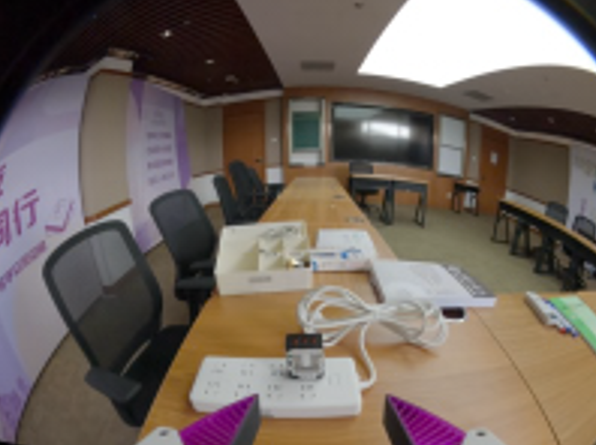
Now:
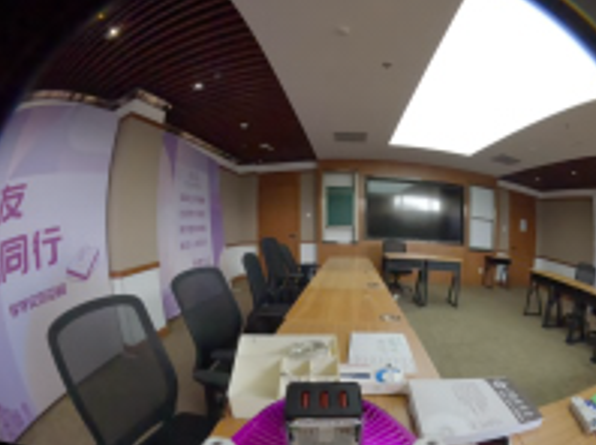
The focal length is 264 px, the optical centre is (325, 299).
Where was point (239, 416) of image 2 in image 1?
[224, 293]
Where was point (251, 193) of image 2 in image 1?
[216, 124]
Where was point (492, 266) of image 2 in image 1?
[460, 192]
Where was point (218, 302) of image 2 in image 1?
[192, 219]
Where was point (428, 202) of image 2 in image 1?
[397, 129]
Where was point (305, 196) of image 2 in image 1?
[270, 122]
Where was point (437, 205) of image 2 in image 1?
[406, 132]
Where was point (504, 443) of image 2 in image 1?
[461, 313]
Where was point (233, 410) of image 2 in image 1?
[219, 288]
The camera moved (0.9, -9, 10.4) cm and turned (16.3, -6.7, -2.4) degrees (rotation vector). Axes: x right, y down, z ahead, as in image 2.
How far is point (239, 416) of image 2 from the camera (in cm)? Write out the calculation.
In image 1: (224, 293)
Lens distortion: too large to triangulate
Estimated depth ~ 46.7 cm
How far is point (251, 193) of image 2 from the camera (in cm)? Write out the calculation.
In image 1: (216, 124)
Lens distortion: too large to triangulate
Estimated depth ~ 540.0 cm
